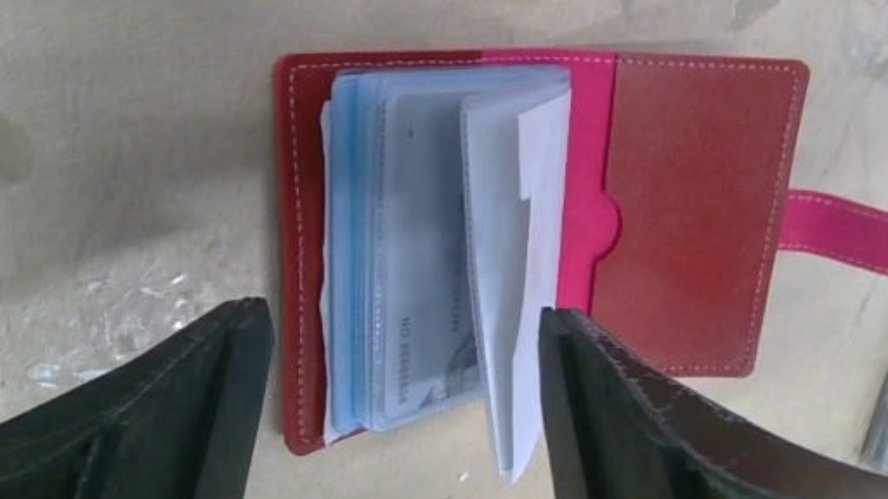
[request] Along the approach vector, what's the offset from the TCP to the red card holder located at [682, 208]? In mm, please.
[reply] 68 mm
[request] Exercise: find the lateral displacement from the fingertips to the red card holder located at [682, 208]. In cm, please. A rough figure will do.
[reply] Right 8 cm
